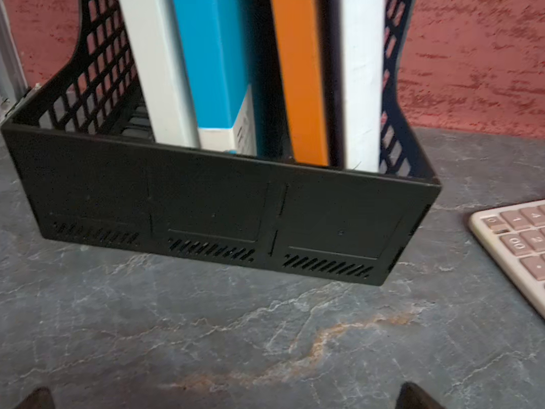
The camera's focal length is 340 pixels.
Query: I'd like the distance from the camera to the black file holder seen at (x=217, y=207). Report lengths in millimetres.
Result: Around 212mm.
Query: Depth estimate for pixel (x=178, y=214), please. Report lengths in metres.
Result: Around 0.216m.
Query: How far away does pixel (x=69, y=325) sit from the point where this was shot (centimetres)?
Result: Around 19.3cm.
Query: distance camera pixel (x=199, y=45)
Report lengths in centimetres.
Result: Around 15.9cm.
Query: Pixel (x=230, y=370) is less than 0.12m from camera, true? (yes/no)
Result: No.
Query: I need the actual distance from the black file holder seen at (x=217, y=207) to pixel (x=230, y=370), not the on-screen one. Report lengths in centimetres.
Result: Around 9.0cm.
